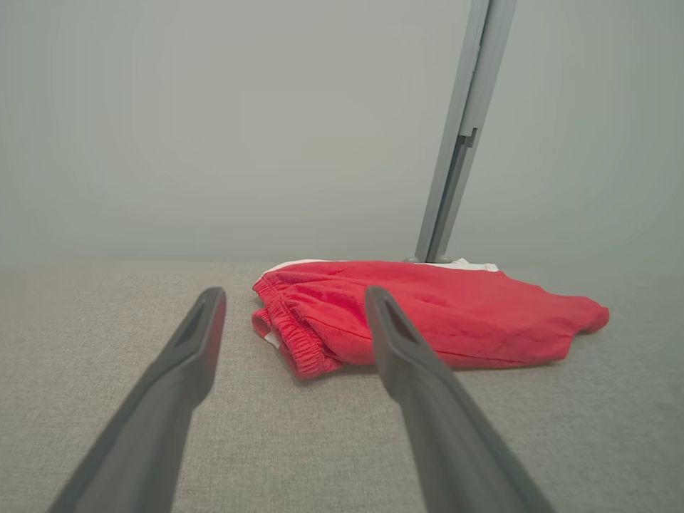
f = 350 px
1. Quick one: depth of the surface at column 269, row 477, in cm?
I'd say 18 centimetres.
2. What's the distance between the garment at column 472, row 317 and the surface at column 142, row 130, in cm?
Roughly 59 centimetres in a straight line.
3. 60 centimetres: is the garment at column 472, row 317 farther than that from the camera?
No.
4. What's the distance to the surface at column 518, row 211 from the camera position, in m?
0.77 metres from the camera.
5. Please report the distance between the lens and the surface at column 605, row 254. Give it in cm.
Somewhere near 85 centimetres.
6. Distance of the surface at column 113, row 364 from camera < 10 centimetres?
No.
